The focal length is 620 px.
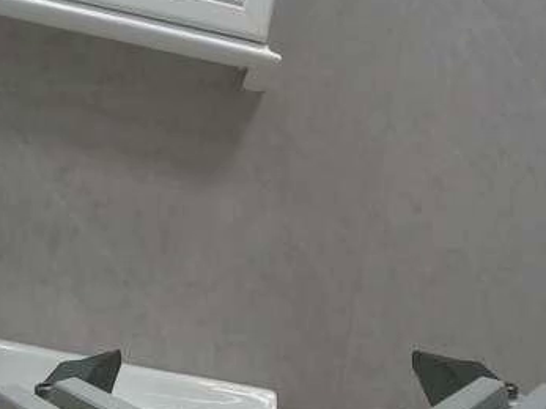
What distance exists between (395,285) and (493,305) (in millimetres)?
132

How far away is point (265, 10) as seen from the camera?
670 mm

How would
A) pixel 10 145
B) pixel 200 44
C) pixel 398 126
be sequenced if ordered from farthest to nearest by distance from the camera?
pixel 398 126 → pixel 10 145 → pixel 200 44

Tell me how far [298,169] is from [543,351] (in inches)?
15.59

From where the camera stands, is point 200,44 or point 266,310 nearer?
point 200,44

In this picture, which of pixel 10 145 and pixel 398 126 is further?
pixel 398 126

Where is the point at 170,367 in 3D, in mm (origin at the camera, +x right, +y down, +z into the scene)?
(-125, 199, 739)

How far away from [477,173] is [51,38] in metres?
0.564

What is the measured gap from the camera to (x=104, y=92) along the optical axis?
0.749 metres

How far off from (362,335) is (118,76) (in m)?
0.443

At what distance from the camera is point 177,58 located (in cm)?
76.4

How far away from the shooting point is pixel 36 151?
0.732 meters

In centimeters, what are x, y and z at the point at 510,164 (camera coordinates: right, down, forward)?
(30.8, -5.2, 81.8)

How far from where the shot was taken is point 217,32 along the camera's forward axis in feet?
2.182

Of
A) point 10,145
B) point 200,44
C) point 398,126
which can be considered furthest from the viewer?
point 398,126

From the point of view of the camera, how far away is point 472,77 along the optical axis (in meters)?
0.819

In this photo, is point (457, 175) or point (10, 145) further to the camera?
point (457, 175)

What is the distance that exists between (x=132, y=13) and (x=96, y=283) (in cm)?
31.7

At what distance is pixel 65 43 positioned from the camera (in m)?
0.746

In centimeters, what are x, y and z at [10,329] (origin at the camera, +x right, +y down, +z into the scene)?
(-31.4, 15.0, 71.4)

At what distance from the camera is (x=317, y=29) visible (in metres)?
0.793

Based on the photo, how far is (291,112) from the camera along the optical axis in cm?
78.2

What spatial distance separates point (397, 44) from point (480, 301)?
34.7 centimetres
